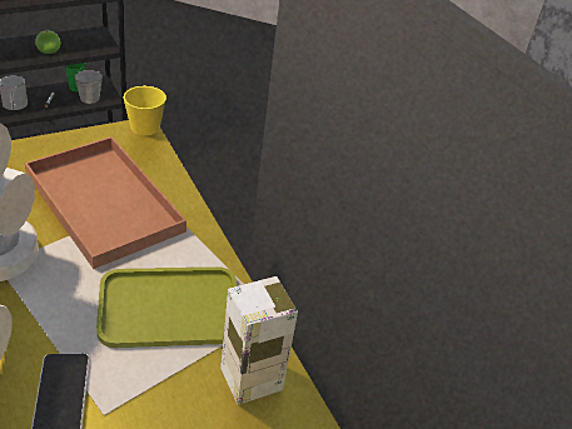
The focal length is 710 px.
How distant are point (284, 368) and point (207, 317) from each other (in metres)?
0.186

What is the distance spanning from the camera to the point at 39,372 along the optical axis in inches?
41.99

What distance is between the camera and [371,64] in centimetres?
130.6

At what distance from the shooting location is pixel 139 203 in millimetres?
1367

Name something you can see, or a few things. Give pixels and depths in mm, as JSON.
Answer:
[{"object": "tray", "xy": [163, 307], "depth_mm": 1182}, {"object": "phone", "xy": [60, 397], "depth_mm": 1028}, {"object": "cup", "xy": [144, 116], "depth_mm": 1499}]

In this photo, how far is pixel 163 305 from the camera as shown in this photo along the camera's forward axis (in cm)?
118.4

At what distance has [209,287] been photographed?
122.7cm

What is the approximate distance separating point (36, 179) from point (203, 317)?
44.9cm

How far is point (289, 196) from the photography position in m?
1.759

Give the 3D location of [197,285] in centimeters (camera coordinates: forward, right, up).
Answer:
(122.6, -15.5, -12.3)

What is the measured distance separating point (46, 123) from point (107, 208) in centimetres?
107.6

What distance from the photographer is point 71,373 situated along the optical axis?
1.059 metres

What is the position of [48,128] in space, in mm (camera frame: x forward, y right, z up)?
(2289, -782, 283)

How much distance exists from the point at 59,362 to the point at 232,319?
0.286 m

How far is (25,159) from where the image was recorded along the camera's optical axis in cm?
143.4
